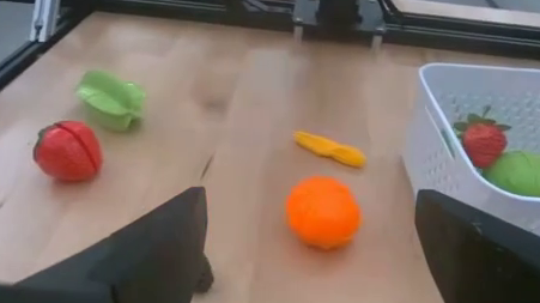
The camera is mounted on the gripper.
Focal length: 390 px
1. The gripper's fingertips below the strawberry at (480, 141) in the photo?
Yes.
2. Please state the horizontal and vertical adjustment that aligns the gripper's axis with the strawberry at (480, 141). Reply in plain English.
The gripper should go 16.3 cm right and 5.2 cm down.
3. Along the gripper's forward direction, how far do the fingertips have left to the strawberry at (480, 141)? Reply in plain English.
20.7 cm along the approach axis.
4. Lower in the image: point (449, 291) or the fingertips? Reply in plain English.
In the image, point (449, 291) appears lower than the fingertips.
